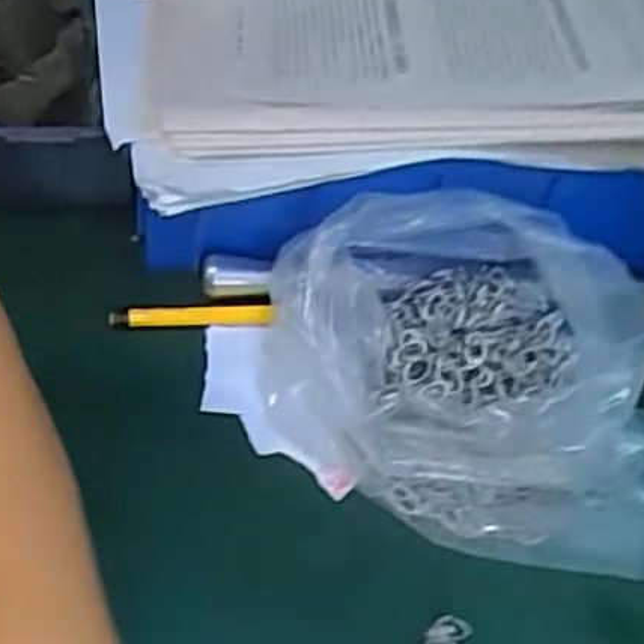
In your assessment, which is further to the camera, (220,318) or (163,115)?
(220,318)

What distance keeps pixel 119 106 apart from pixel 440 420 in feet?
0.654

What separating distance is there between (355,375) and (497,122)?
118 millimetres

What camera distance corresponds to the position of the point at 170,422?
0.429 m

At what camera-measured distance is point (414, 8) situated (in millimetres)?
469

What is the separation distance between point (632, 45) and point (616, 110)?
0.123 ft

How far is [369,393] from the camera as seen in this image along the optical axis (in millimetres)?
413

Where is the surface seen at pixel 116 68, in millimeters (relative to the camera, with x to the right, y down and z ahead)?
(-99, -121, 445)

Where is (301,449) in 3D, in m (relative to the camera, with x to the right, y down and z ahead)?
(-0.010, 0.058, 0.418)

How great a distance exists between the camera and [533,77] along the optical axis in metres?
0.414

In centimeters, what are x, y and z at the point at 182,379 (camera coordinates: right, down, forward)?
(-6.7, 2.8, 43.7)

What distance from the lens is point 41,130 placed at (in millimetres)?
453

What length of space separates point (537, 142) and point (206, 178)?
0.452 ft

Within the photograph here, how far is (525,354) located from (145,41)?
0.756 feet

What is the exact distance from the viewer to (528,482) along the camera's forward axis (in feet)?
1.316

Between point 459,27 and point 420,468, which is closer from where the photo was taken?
point 420,468

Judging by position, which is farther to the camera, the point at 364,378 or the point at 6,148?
the point at 6,148

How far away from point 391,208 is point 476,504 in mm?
134

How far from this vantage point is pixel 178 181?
38.4cm

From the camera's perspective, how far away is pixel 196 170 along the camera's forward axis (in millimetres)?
388

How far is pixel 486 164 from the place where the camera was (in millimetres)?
412
